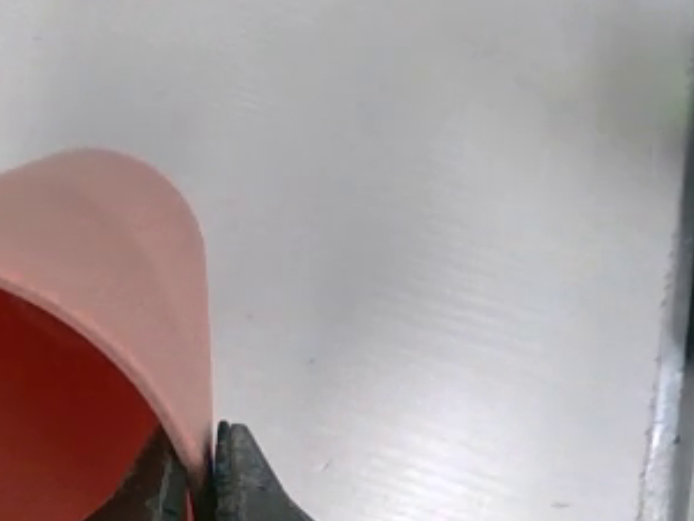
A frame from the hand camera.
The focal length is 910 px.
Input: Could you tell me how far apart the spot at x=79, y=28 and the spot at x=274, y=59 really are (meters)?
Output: ~0.07 meters
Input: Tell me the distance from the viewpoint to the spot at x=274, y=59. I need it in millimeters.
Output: ~321 millimeters
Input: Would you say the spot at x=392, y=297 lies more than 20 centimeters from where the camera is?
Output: Yes
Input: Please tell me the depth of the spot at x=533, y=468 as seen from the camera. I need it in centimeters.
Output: ~30 centimeters
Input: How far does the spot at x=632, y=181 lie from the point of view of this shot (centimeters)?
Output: ~35 centimeters
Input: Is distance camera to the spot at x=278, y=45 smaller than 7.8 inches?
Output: No
